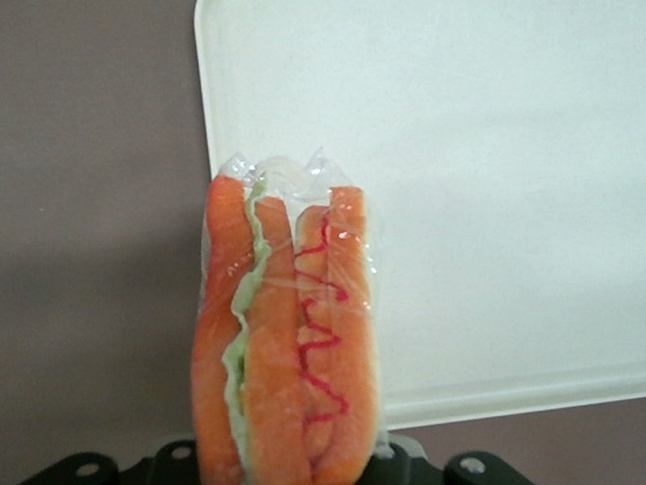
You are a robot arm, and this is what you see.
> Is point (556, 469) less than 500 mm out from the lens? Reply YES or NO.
YES
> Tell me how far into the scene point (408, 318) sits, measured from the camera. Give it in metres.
0.306 m from the camera.
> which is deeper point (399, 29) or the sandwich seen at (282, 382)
Farther: point (399, 29)
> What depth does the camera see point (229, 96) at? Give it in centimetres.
About 27.6 cm from the camera.
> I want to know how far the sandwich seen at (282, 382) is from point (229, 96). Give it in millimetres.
roughly 205 mm
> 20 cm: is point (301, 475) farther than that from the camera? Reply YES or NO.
NO
